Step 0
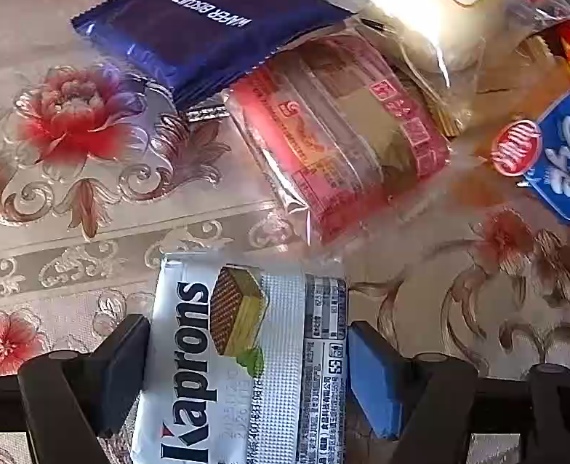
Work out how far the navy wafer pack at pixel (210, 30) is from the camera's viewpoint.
0.184 metres

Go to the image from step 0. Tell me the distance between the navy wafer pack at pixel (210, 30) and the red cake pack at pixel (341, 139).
0.062 metres

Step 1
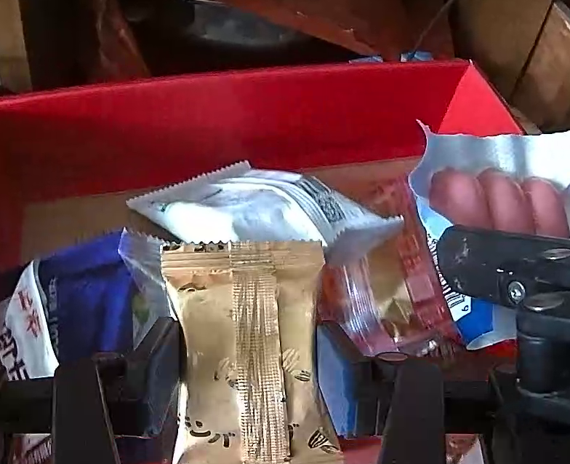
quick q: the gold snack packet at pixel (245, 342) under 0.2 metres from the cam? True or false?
true

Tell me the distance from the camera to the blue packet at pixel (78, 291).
0.216 metres

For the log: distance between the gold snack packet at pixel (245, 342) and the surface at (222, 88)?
0.159 metres

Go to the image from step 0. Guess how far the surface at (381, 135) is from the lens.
0.174 metres

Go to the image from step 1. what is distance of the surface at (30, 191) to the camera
0.274 metres

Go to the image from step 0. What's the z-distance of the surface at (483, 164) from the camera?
0.207 metres

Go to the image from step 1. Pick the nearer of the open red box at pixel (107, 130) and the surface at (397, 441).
the surface at (397, 441)

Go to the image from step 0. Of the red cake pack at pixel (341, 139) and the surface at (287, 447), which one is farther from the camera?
the red cake pack at pixel (341, 139)

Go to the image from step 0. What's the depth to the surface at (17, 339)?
0.155 metres

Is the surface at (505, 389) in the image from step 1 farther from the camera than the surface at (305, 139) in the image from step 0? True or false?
false

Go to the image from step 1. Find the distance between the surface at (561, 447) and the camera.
0.069 metres

